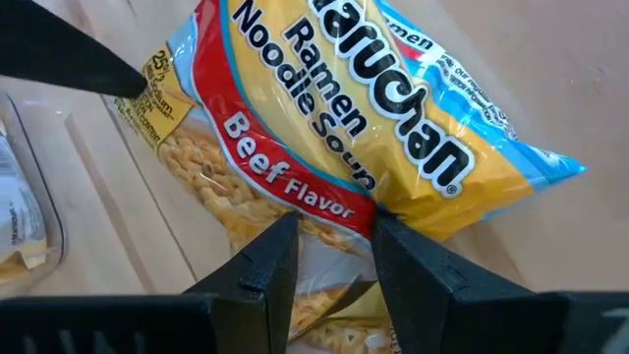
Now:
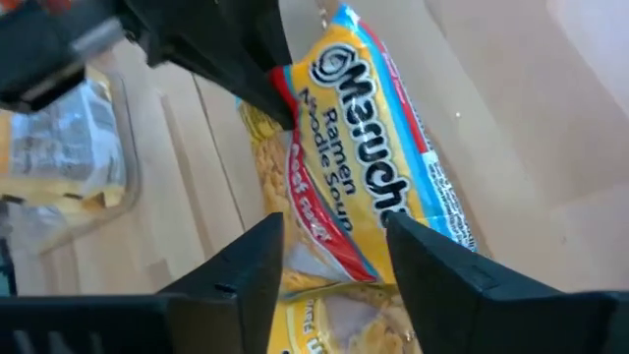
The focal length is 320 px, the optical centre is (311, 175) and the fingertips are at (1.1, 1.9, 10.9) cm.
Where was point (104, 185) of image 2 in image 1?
[13, 246]
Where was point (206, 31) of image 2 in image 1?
out of view
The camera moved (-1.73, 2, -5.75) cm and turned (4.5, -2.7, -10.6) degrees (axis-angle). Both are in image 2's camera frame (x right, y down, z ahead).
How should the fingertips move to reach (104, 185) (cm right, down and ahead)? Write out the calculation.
Match in image 1: (13, 246)
Lens distortion: small
With the camera's turn undone = (13, 246) rotated by (-4.5, 2.7, 10.6) degrees = (26, 216)
Parallax in x = 26 - 104 = -78 px
Pixels from centre = 26 - 311 = -285 px
Depth = (focal length × move right - pixels from centre × move ahead) / parallax = (320 × (-1.73) - (-285) × (-5.75)) / (-78) = (-553.6 - 1638.75) / (-78) = -2192.35 / (-78) = 28.1 cm
Right of the camera ≈ -18.4 cm
Down from the camera ≈ 0.8 cm
Offset = (right, down, depth) - fingertips = (-18.4, 0.8, 28.1) - (1.1, 1.9, 10.9) = (-19.5, -1.1, 17.2) cm
Would the fingertips close on that exact spot? no
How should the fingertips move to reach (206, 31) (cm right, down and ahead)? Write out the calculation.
Match in image 1: out of view, so can't triangulate
Estimated depth ≈ 13.0 cm
Right of the camera = (x - centre x) × depth / focal length = (206 - 311) × 13.0 / 320 = -4.3 cm
Down from the camera = (y - centre y) × depth / focal length = (31 - 175) × 13.0 / 320 = -5.8 cm
Offset = (right, down, depth) - fingertips = (-4.3, -5.8, 13.0) - (1.1, 1.9, 10.9) = (-5.4, -7.7, 2.1) cm
Would the fingertips close on that exact spot? no
